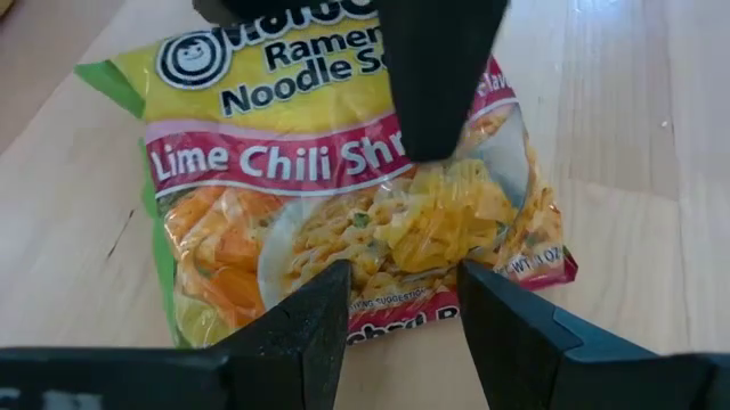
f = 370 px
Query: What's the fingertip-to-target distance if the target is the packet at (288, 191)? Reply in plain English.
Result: It's 4.1cm.
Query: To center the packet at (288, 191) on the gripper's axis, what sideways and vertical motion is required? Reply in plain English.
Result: You'd move 3.4cm to the left and 2.3cm up.
